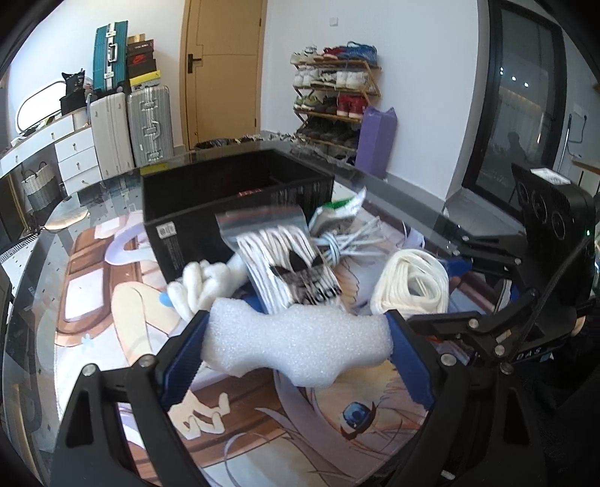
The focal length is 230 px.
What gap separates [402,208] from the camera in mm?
371

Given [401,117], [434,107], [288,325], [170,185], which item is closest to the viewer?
[288,325]

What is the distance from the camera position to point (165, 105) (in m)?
1.267

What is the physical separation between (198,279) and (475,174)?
2218mm

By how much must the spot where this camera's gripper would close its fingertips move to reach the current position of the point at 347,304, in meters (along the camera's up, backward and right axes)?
(-0.013, -0.058, 0.041)

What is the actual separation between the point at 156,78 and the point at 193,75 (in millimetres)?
576

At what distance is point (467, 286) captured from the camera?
207mm

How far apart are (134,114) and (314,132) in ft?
4.631

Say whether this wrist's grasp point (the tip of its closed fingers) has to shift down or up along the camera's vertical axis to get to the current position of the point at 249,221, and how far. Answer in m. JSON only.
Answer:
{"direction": "up", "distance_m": 0.055}

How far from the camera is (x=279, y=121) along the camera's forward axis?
2219 mm

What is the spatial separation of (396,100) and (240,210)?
1.611m

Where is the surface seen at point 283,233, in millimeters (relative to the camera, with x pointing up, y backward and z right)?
(12, -172, -11)

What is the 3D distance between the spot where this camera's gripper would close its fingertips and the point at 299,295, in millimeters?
18

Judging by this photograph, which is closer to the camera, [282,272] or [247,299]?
[282,272]

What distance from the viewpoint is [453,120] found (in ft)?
3.348

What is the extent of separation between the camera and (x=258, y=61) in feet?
6.229

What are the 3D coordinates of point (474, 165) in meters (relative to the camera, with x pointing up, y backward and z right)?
(0.728, -1.472, 1.531)

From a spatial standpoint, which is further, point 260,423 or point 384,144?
point 384,144

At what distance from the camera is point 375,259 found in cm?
23.7

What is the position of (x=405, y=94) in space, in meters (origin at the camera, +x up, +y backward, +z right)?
(1.032, -1.158, 0.710)

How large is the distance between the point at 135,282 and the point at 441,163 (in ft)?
5.347

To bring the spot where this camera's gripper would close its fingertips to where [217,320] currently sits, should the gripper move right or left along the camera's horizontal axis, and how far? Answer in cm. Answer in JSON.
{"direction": "left", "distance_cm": 3.9}

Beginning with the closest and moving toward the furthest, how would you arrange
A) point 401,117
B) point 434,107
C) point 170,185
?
point 170,185
point 434,107
point 401,117

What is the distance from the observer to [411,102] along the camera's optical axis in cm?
115.9

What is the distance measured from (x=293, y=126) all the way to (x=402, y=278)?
232.6 cm

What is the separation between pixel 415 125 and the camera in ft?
4.018

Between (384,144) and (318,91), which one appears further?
(318,91)
